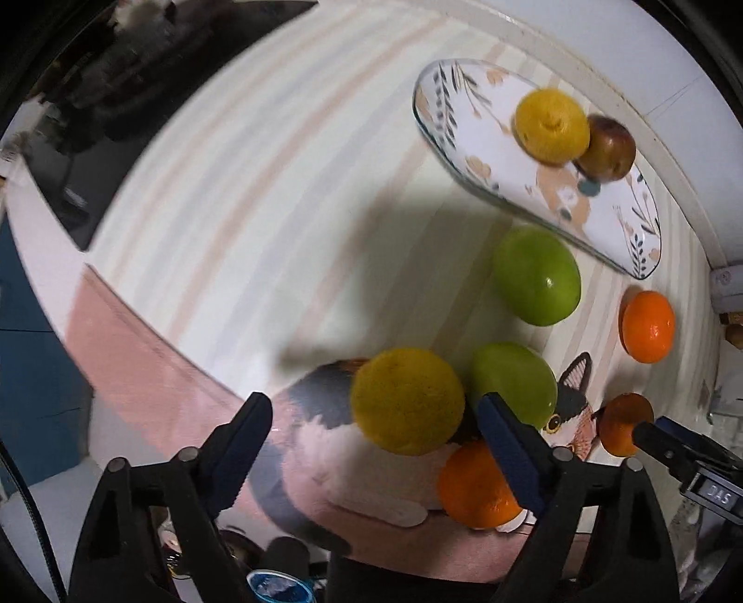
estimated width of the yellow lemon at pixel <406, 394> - 5.3 cm.
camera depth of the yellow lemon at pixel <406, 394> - 12.4 cm.
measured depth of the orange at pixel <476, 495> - 12.9 cm.
